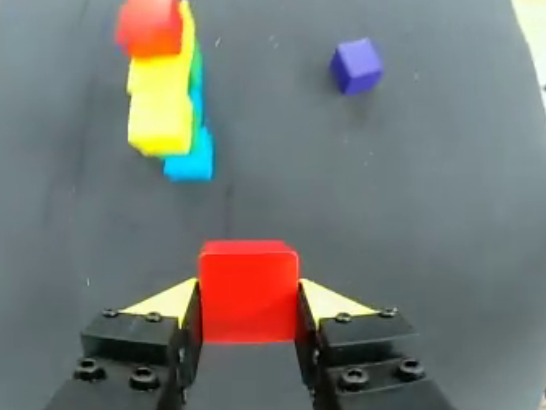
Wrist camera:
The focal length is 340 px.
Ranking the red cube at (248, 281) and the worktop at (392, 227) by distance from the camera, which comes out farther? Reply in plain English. The worktop is the more distant one.
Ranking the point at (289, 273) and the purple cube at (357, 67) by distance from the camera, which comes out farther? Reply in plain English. The purple cube at (357, 67) is the more distant one.
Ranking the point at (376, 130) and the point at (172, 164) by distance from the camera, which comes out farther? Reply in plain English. The point at (376, 130) is the more distant one.
